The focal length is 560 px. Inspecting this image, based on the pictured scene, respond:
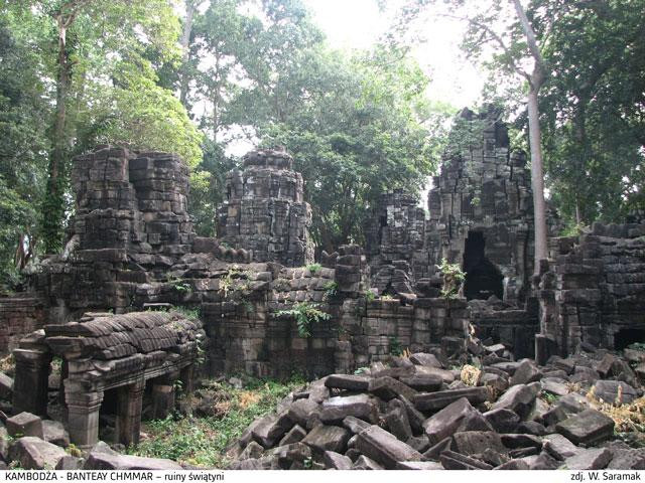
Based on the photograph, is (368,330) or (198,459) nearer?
(198,459)

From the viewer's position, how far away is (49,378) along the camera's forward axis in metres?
10.2

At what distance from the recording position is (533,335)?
52.9 ft

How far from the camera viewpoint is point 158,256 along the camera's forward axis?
13797mm

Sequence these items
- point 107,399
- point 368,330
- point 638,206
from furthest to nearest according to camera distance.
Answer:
point 638,206 > point 368,330 > point 107,399

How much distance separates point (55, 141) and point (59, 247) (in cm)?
369

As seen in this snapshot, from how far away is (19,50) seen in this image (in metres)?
20.7

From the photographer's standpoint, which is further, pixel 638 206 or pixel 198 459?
pixel 638 206

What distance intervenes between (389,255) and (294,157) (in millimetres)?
7189

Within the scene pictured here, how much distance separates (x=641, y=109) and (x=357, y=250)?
12656 millimetres

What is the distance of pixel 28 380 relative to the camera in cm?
872

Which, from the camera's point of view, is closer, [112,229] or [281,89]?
[112,229]

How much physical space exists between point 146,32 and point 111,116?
371cm

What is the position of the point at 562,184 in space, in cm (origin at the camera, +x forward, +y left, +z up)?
(2212, -952, 225)

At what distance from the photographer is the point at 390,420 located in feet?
21.9

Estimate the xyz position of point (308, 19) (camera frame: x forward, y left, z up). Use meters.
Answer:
(35.59, 0.87, 14.15)

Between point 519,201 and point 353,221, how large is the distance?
12370 millimetres

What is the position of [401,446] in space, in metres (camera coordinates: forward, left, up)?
(6.04, -0.85, -2.22)

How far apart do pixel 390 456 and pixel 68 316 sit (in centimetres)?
1005

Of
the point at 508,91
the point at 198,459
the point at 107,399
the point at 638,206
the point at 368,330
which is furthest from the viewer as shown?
the point at 508,91

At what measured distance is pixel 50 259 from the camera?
1415 centimetres

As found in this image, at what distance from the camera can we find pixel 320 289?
42.1 feet

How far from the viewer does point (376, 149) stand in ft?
98.7
